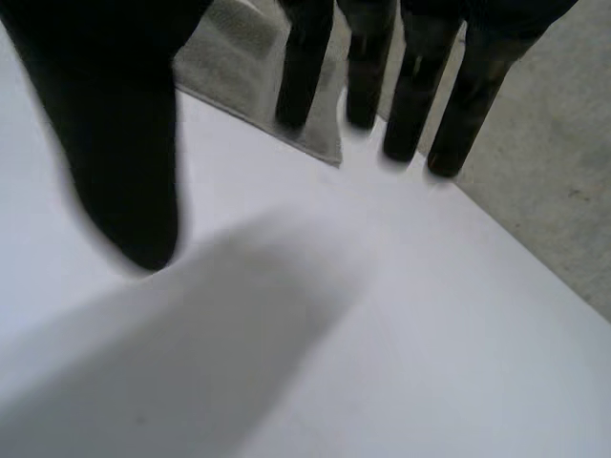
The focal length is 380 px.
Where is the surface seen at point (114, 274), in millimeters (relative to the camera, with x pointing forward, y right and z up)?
(180, -90, -23)

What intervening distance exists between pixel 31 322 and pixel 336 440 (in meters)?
0.14

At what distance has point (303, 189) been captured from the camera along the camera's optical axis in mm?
338

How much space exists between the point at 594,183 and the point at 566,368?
1.005 feet

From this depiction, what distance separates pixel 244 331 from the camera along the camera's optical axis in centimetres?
19.6

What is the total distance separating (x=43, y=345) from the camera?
14.3 centimetres

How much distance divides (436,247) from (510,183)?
0.28 meters

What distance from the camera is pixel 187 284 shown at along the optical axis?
0.648ft

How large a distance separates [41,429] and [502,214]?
0.64 metres

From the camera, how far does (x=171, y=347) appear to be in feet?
0.55

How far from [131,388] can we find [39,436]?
3.1 cm

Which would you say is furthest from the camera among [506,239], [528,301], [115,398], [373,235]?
[506,239]

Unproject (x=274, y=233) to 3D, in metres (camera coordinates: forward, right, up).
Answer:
(0.269, -0.020, -0.005)

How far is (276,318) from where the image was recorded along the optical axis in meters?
0.21

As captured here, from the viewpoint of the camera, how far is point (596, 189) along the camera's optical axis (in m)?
0.54

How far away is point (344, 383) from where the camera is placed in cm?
20.6

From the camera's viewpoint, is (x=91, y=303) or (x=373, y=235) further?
(x=373, y=235)

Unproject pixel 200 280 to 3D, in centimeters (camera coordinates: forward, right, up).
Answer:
(20.5, -5.5, -3.0)

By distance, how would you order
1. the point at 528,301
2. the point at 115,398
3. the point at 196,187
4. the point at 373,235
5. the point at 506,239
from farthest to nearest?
the point at 506,239 > the point at 528,301 > the point at 373,235 > the point at 196,187 > the point at 115,398

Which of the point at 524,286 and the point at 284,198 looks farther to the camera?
the point at 524,286

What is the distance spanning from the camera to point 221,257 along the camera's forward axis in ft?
0.74

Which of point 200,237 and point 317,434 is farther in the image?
point 200,237

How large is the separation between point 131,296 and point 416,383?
6.94 inches
